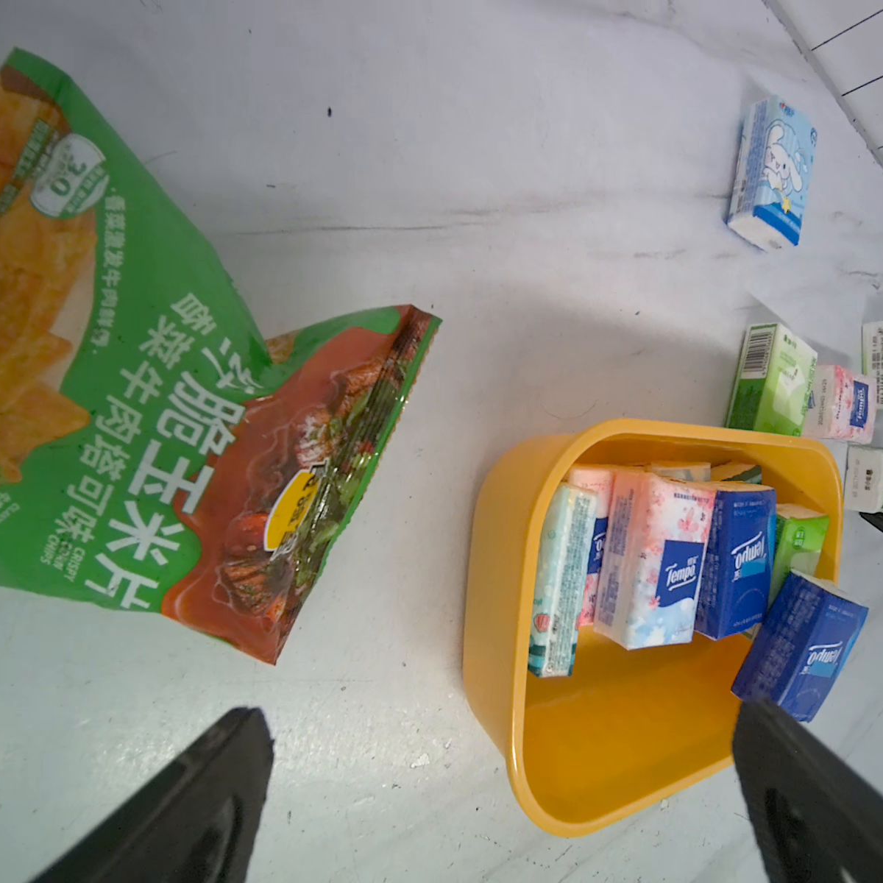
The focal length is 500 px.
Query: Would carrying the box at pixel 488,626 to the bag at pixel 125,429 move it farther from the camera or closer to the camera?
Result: closer
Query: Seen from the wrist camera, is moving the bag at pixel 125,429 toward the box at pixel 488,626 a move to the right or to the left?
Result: right
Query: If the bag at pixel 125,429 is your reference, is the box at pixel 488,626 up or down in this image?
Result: down
